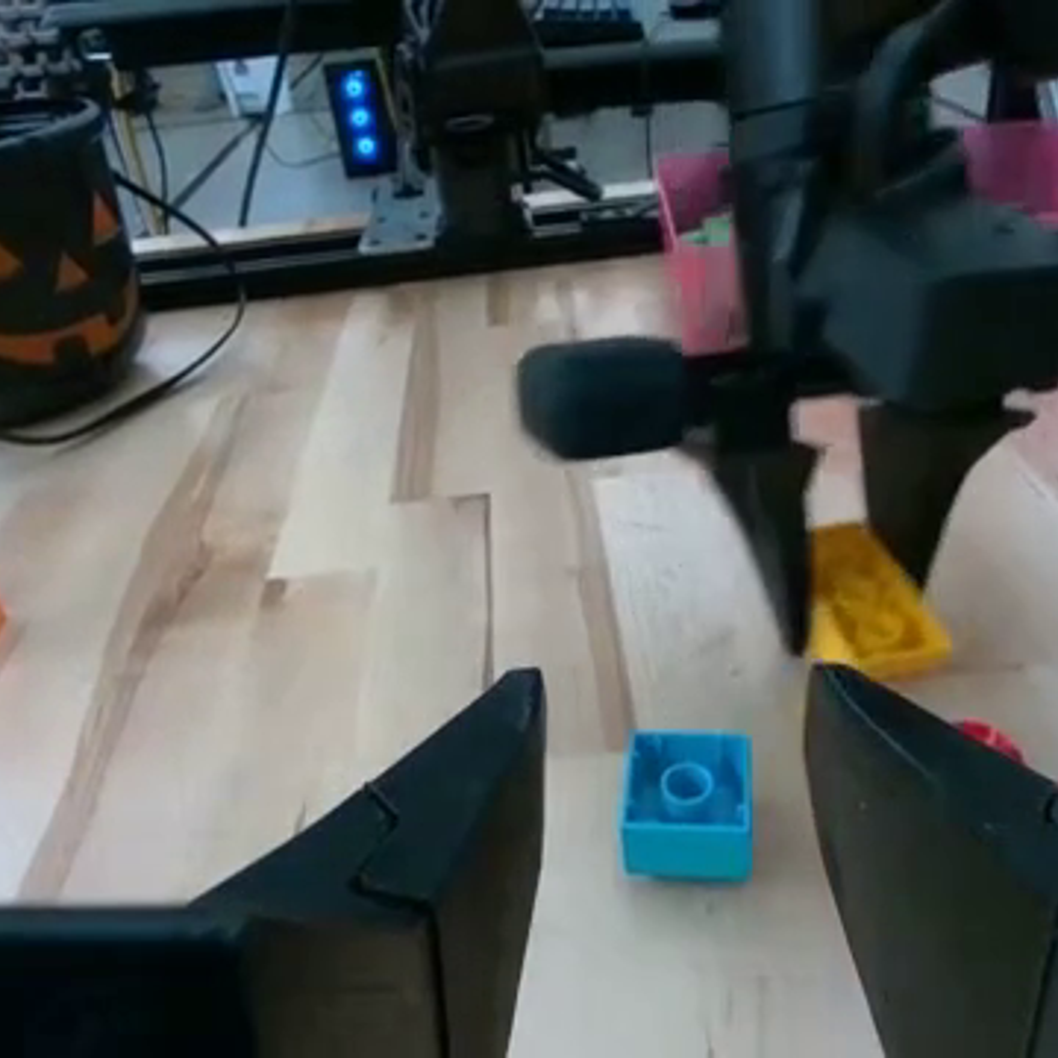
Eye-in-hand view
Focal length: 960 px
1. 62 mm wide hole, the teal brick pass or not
yep
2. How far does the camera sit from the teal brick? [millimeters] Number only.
233
